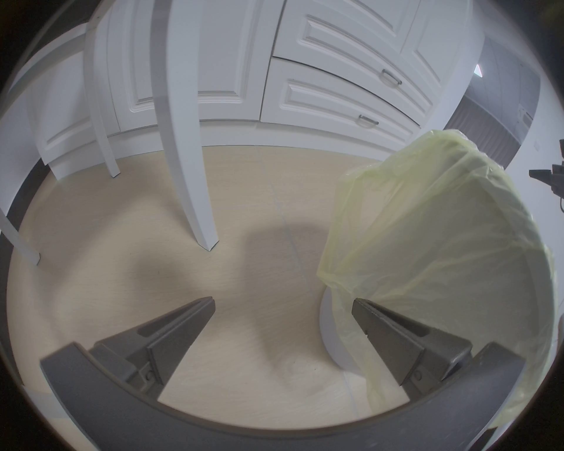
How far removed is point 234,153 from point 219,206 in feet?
0.693

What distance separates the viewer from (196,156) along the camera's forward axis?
4.54 inches

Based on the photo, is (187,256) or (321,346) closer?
(321,346)

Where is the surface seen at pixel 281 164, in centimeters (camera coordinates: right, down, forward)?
(0.1, -17.6, 41.9)

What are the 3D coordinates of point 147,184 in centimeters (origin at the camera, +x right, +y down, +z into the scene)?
(-31.1, -9.7, 27.6)

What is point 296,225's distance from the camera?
303 millimetres

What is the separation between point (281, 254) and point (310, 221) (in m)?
0.105

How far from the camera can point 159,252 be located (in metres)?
0.202

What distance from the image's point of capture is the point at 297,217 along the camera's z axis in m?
0.315

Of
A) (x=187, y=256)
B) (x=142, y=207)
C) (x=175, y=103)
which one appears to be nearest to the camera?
(x=175, y=103)

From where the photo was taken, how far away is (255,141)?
1.460 ft

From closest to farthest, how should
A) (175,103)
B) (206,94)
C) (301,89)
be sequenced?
(175,103), (206,94), (301,89)

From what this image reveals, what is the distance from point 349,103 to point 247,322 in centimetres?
63.6

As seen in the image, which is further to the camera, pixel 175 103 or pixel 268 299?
pixel 268 299

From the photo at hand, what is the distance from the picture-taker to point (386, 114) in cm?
44.2

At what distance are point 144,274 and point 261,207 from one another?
23.9cm

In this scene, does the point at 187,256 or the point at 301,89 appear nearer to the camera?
the point at 187,256

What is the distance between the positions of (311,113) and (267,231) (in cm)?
40.1

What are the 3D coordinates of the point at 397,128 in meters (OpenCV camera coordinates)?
(0.518, -0.437, 0.506)

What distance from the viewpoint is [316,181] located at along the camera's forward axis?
406 millimetres

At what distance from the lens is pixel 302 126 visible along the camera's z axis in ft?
1.423

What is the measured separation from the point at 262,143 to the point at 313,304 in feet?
1.554

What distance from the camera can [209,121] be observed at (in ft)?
1.136
